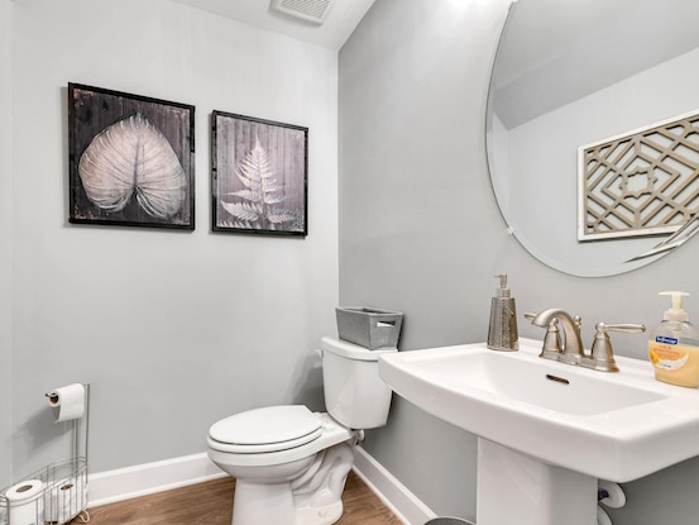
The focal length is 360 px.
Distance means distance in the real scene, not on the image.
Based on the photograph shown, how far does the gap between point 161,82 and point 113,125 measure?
32 centimetres

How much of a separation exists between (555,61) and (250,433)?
5.11 ft

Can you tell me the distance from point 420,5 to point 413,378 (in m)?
1.53

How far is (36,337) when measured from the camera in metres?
1.48

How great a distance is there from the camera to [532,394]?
35.4 inches

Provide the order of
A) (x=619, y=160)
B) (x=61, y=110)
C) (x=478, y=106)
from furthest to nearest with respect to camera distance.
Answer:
1. (x=61, y=110)
2. (x=478, y=106)
3. (x=619, y=160)

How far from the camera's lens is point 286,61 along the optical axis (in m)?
2.02

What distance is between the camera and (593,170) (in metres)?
0.93

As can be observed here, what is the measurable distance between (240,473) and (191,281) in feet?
3.02

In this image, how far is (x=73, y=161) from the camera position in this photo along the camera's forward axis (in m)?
1.53

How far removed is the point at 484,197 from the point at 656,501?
0.87m

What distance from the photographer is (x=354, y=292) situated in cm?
199

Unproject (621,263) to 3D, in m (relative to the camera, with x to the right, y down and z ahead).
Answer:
(0.64, 0.00, 0.88)

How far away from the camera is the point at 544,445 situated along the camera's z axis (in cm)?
53

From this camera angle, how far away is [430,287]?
57.3 inches

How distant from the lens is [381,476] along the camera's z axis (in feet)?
5.55

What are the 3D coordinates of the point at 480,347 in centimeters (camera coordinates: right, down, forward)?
(38, 25, 107)

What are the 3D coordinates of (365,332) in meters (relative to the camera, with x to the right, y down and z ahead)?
(0.07, 0.30, 1.56)

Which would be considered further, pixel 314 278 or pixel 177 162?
pixel 314 278

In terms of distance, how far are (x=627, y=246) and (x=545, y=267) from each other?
0.21m

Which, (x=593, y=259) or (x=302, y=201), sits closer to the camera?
(x=593, y=259)

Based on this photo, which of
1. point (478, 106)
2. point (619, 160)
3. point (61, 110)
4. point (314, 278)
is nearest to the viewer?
point (619, 160)

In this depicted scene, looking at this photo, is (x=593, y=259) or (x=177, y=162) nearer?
(x=593, y=259)
